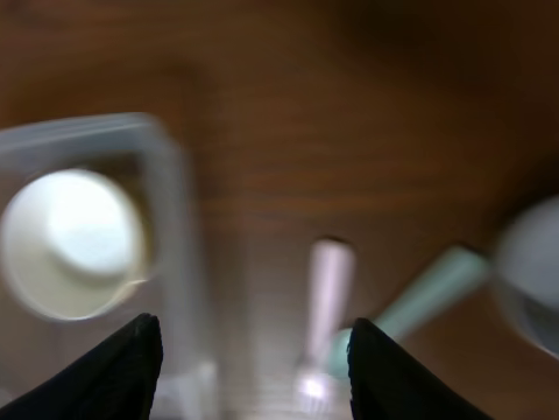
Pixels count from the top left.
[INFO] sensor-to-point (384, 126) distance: 33 centimetres
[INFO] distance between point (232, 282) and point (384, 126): 19 centimetres
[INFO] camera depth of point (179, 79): 34 centimetres
